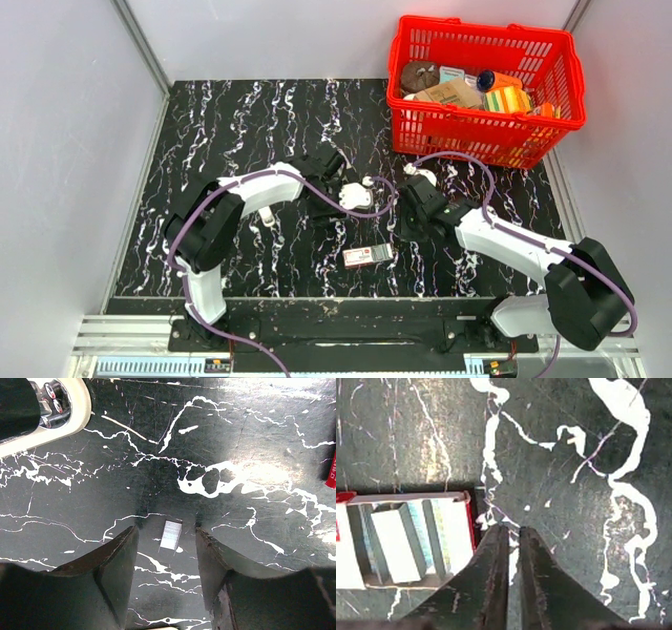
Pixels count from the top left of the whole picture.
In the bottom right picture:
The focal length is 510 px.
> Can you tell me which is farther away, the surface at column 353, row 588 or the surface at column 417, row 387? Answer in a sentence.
Of the pair the surface at column 353, row 588 and the surface at column 417, row 387, the one farther out is the surface at column 353, row 588.
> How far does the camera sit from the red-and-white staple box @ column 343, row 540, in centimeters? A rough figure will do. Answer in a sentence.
Along the camera's viewing axis, the red-and-white staple box @ column 343, row 540 is 21 cm out.
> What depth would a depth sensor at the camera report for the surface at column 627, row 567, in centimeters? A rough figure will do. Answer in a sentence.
The distance between the lens and the surface at column 627, row 567 is 19 cm.
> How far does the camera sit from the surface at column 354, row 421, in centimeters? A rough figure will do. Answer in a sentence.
The z-distance from the camera to the surface at column 354, row 421 is 20 cm.
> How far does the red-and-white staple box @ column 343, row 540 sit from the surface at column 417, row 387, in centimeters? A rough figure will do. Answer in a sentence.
The red-and-white staple box @ column 343, row 540 lies at a distance from the surface at column 417, row 387 of about 7 cm.
